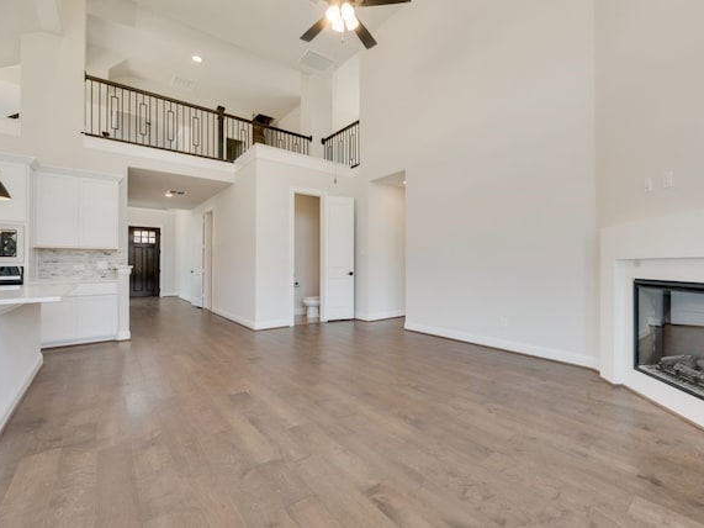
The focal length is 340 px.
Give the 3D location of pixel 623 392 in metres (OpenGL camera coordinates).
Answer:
(2.19, -1.04, -2.59)

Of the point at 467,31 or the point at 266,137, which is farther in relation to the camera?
the point at 266,137

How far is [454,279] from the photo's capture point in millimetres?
4483

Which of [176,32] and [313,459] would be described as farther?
[176,32]

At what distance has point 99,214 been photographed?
4.73 meters

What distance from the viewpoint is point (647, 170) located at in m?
2.52

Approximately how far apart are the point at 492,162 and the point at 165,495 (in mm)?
4206

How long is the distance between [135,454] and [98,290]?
357 centimetres

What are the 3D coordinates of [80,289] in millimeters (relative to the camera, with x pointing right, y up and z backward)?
(-3504, -329, -4543)

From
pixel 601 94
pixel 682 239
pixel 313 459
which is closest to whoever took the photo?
pixel 313 459

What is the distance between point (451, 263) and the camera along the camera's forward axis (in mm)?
4523

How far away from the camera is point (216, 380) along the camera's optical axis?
3.08 m

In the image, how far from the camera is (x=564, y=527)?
1.28 meters

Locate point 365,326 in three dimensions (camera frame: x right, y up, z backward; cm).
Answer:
(24, -104, -559)

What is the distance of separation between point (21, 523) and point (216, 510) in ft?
2.45

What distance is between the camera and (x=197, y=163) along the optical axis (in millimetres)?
5873

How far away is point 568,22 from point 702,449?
3.79m

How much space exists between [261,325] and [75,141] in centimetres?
362

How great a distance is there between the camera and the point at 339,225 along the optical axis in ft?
20.0

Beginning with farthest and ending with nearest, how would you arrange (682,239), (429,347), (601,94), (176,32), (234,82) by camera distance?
(234,82)
(176,32)
(429,347)
(601,94)
(682,239)

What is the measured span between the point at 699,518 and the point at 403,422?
140 centimetres

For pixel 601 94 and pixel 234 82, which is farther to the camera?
pixel 234 82

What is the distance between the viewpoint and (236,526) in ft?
4.43
